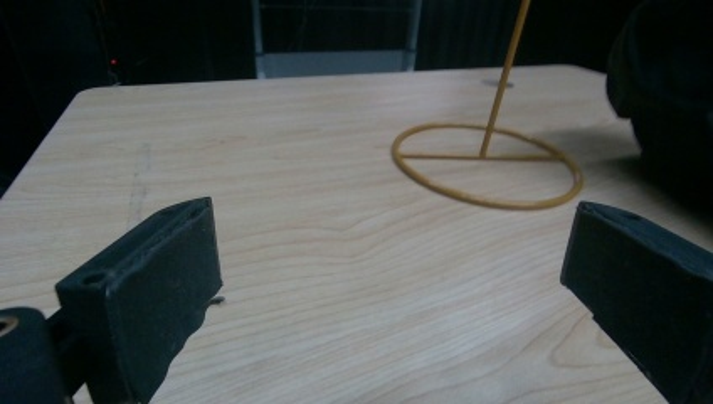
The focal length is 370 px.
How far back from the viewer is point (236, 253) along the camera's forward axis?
20.6cm

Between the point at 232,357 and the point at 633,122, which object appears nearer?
the point at 232,357

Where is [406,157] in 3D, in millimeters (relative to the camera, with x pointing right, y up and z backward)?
(43, 39, -318)

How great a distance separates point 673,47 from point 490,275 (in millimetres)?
216

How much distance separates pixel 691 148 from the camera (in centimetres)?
25.6

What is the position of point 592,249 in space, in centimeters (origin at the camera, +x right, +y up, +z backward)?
(5.4, -1.1, -8.4)

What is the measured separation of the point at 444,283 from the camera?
0.194 metres

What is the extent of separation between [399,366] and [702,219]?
26.2 centimetres

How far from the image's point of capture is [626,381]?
0.152 meters

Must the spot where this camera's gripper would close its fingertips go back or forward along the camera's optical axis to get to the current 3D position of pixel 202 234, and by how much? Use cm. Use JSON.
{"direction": "back", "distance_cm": 3.1}

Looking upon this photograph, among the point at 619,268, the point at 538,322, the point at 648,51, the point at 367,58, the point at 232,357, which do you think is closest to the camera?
the point at 619,268

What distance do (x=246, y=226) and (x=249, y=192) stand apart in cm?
4.0

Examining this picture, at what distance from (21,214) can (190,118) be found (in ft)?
0.590

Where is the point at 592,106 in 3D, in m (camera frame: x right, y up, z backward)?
(0.316, 0.128, -0.486)

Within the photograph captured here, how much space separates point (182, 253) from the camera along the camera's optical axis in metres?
0.074

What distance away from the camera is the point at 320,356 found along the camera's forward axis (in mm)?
154

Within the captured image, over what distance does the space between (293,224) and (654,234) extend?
187mm

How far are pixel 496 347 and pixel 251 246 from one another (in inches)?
5.46

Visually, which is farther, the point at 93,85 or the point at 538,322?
the point at 93,85

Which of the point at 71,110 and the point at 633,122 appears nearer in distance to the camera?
the point at 633,122

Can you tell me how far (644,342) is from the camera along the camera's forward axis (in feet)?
0.234

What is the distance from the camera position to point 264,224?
22.9cm

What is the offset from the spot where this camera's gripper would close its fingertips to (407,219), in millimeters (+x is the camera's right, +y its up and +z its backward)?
(24, -4, -129)

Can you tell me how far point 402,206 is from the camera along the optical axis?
256mm

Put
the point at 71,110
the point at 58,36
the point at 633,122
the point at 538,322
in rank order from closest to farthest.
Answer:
the point at 538,322 → the point at 633,122 → the point at 71,110 → the point at 58,36

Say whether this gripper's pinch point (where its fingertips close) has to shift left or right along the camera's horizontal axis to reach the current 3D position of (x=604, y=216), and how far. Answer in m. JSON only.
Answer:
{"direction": "right", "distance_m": 0.046}

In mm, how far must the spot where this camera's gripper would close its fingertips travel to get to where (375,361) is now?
72
